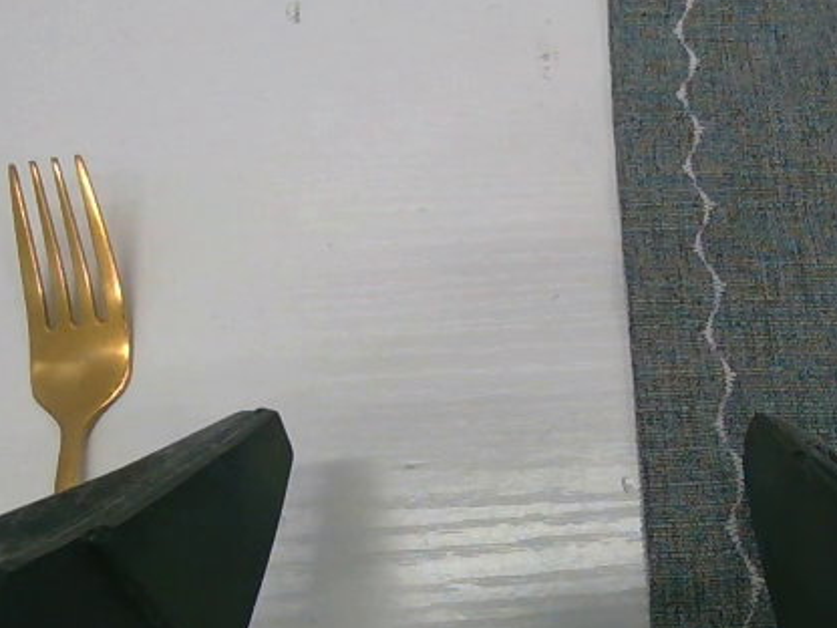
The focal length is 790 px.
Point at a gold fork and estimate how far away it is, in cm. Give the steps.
Location: (81, 343)
Edges: (29, 328), (127, 317)
Size in pixels = √((127 - 29)² + (328 - 317)²) = 99 px
Actual size ≈ 2.5 cm
Distance = focal length · actual size / size in pixels = 790 · 2.5 / 99 = 19.9 cm
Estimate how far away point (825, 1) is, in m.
0.225
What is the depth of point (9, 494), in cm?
18.8
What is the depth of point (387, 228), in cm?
20.8
